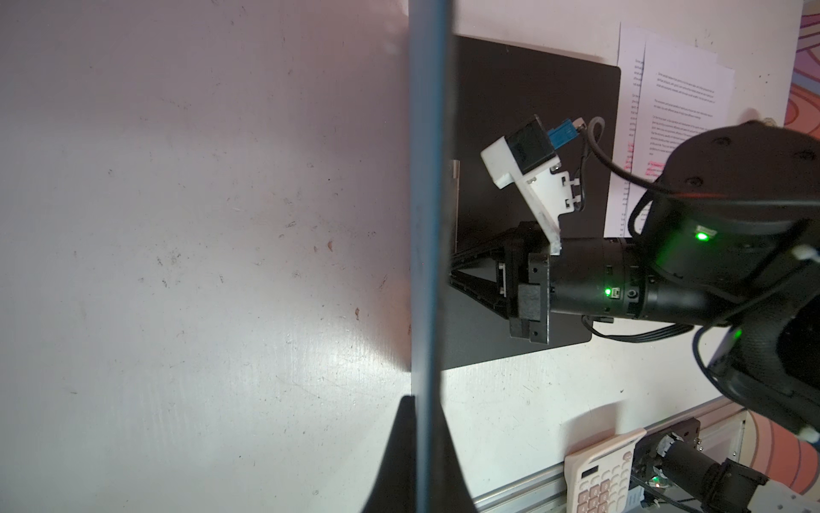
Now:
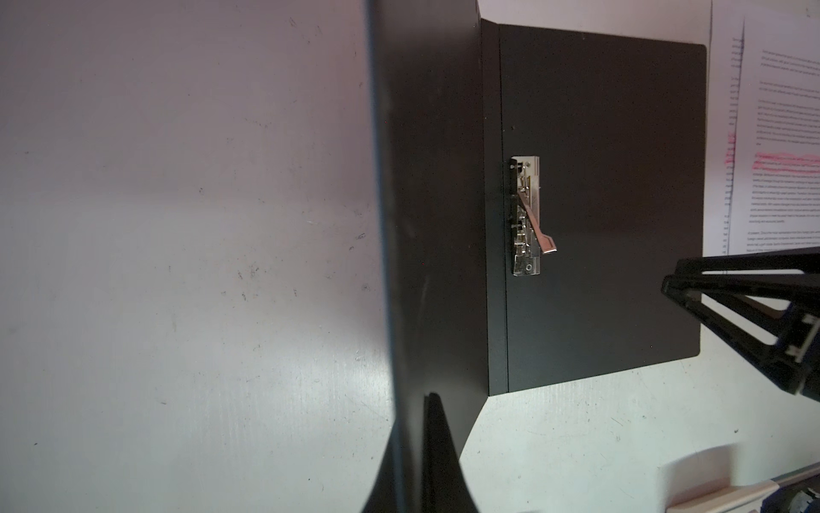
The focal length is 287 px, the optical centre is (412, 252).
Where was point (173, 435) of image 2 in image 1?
[87, 424]
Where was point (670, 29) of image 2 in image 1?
[585, 46]
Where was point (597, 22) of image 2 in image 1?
[522, 33]
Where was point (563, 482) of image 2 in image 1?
[480, 442]
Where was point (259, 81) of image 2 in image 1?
[176, 59]
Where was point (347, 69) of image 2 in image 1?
[276, 55]
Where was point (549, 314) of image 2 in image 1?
[471, 298]
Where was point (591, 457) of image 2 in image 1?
[505, 419]
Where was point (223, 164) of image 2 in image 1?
[136, 146]
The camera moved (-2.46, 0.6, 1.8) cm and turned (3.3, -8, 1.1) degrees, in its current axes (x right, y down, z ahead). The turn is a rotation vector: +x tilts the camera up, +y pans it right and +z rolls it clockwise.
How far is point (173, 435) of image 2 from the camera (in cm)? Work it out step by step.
Match in image 1: (87, 424)
Lens distortion: small, but non-square pixels can throw off triangulation
Depth by eye: about 20.5 cm
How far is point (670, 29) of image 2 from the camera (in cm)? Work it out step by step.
Match in image 1: (585, 46)
Lens distortion: small, but non-square pixels can throw off triangulation
Depth by eye: about 29.0 cm
